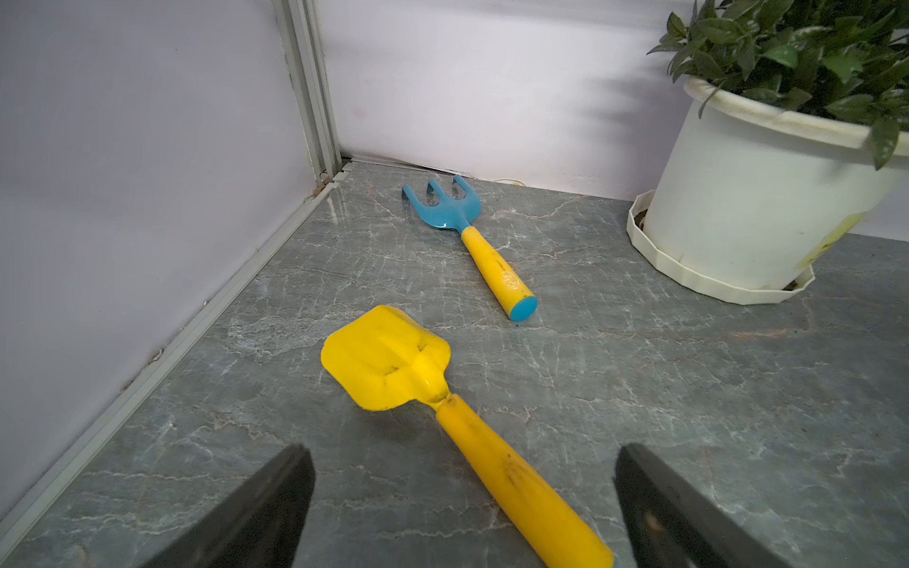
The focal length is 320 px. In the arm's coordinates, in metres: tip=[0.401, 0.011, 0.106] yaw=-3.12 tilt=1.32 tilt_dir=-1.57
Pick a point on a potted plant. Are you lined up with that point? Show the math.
Potted plant: at (790, 152)
Spot straight below the gripper: (447, 543)
Gap right in the image ≈ 0.215 m
Gap up in the image ≈ 0.167 m
Image right, in the arm's axes = (cos(yaw), sin(yaw)) = (cos(-3.12), sin(-3.12)) = (-1.000, -0.022)
Image up, in the arm's axes = (-sin(yaw), cos(yaw)) = (0.022, -1.000)
Move = gap right × image right + gap up × image up = 0.215 × (-1.000, -0.022) + 0.167 × (0.022, -1.000) = (-0.211, -0.172) m
Target = tip + move = (0.401, 0.011) + (-0.211, -0.172) = (0.190, -0.161) m
Distance to move = √((-0.211)² + (-0.172)²) = 0.272 m
Lined up (within 0.02 m)? 0.272 ≥ 0.02, so no
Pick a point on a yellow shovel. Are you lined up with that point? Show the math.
Yellow shovel: at (386, 359)
Spot straight below the gripper: (447, 543)
Gap right in the image ≈ -0.041 m
Gap up in the image ≈ 0.081 m
Image right, in the arm's axes = (cos(yaw), sin(yaw)) = (cos(-3.12), sin(-3.12)) = (-1.000, -0.022)
Image up, in the arm's axes = (-sin(yaw), cos(yaw)) = (0.022, -1.000)
Move = gap right × image right + gap up × image up = -0.041 × (-1.000, -0.022) + 0.081 × (0.022, -1.000) = (0.043, -0.080) m
Target = tip + move = (0.401, 0.011) + (0.043, -0.080) = (0.444, -0.069) m
Distance to move = √(0.043² + (-0.080)²) = 0.091 m
Lined up (within 0.02 m)? 0.091 ≥ 0.02, so no
